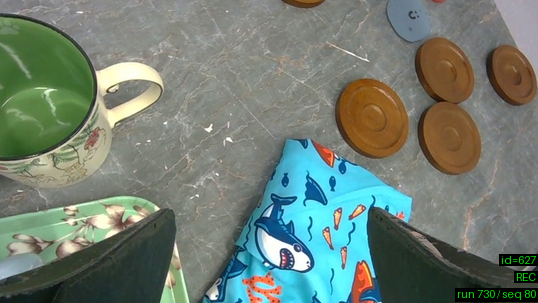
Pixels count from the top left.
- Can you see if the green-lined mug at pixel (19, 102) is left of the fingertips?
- Yes.
